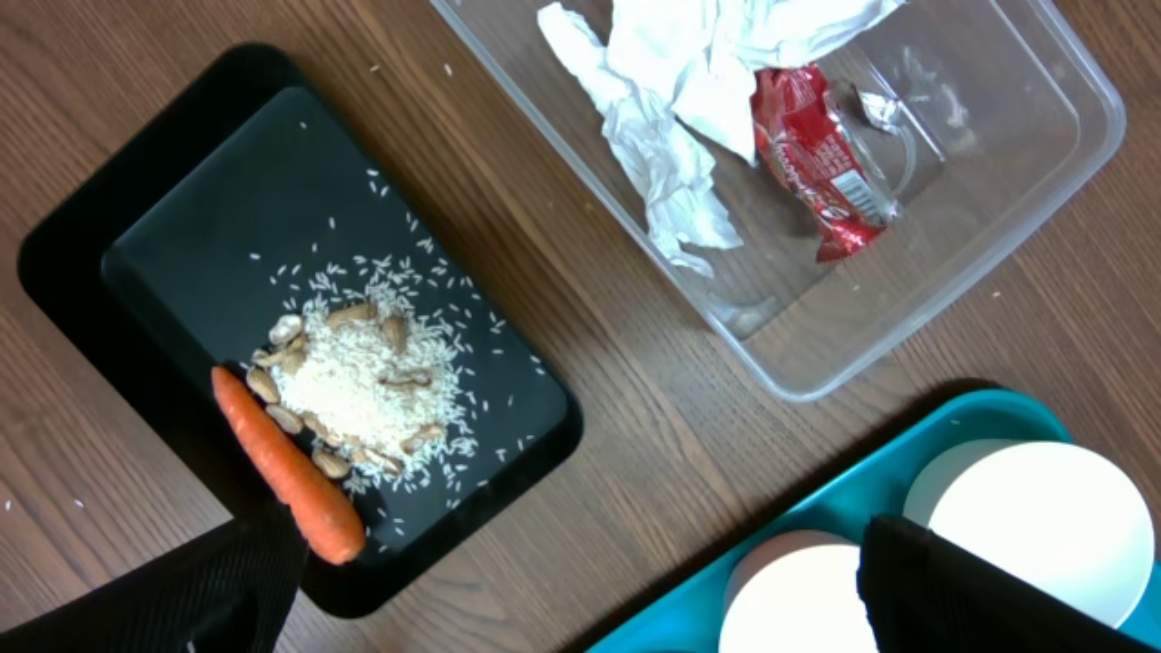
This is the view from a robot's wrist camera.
Sweeping a vertical line from the image's left edge toward its right, would it reach the carrot before the red wrapper?
A: yes B: no
A: yes
If the red wrapper is nudged a bit to the left in the camera view, does the horizontal gap between it and the carrot shrink?
A: yes B: no
A: yes
Which of the carrot or the red wrapper would a wiper moving downward from the image's top border reach sooner?
A: the carrot B: the red wrapper
B: the red wrapper
If you rotated this photo by 180 degrees, would the carrot be the lower of the two, compared with the red wrapper?
A: no B: yes
A: no
